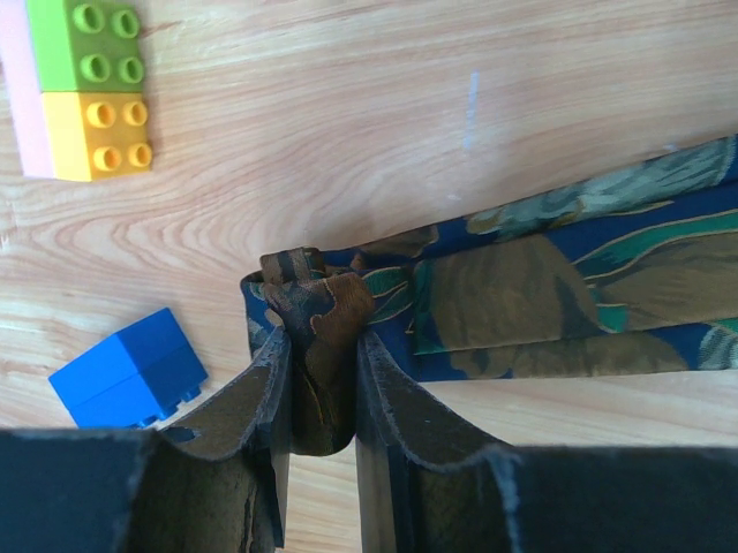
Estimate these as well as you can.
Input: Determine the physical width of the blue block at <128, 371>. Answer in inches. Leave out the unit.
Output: 1.6
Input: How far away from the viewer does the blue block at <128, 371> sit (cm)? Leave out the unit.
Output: 20.9
